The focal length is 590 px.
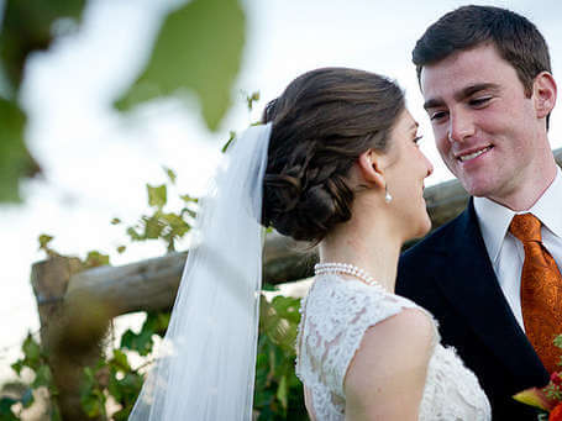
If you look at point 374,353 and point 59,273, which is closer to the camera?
point 374,353

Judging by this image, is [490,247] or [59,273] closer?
[490,247]

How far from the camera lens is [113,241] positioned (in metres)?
3.47

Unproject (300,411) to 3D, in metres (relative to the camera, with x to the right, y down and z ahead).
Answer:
(0.10, 1.01, 2.93)

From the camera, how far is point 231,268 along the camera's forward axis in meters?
2.09

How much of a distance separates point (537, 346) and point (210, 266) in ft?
4.22

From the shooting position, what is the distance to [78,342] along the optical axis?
3.39 metres

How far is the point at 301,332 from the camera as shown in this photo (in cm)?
201

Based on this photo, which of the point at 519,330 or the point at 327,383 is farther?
the point at 519,330

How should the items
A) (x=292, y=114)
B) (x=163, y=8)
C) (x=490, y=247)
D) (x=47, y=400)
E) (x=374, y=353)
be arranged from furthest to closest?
(x=47, y=400) > (x=490, y=247) > (x=292, y=114) > (x=374, y=353) > (x=163, y=8)

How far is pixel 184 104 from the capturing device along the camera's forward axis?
46 centimetres

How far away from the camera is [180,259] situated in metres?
3.35

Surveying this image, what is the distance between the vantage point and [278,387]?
2.90 metres

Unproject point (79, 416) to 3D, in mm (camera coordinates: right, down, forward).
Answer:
(-1142, 1173, 3397)

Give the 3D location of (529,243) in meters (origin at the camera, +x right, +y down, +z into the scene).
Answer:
(1.03, 0.14, 2.37)

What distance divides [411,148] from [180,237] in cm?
171

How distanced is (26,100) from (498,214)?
91.7 inches

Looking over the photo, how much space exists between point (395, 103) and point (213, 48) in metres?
1.63

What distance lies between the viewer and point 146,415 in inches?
85.6

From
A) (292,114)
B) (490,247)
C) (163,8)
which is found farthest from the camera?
(490,247)

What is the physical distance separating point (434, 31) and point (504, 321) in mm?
1381

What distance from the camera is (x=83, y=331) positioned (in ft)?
11.2

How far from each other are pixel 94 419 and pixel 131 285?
77cm
